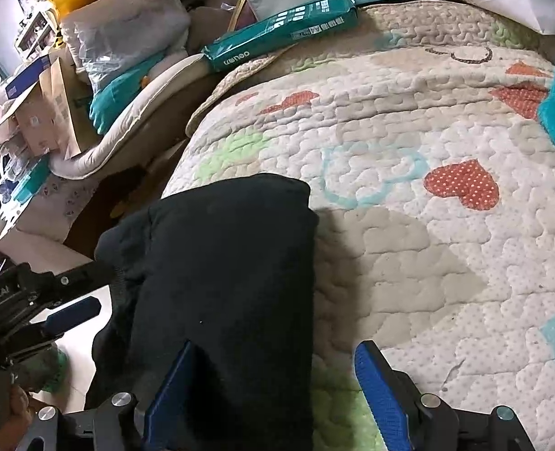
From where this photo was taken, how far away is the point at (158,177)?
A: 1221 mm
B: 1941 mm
A: 1221 mm
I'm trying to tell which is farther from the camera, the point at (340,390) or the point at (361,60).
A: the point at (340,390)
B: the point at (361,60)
B: the point at (361,60)
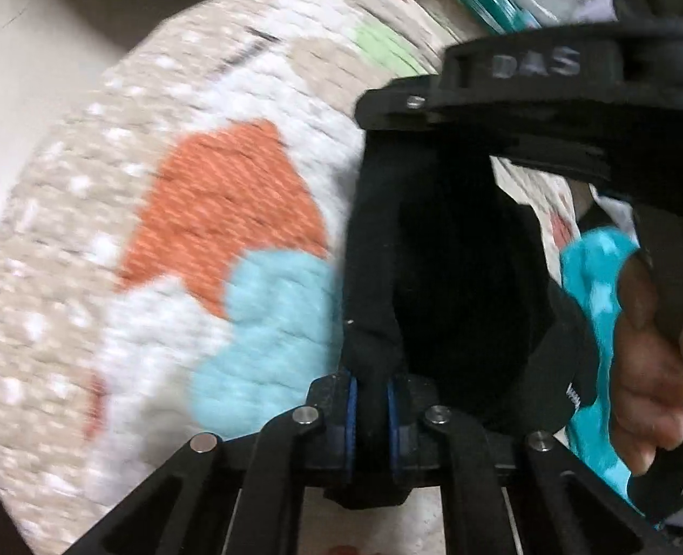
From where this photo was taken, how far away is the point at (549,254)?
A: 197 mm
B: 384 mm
B: 384 mm
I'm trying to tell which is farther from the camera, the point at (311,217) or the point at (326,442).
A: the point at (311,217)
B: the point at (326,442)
A: the point at (311,217)
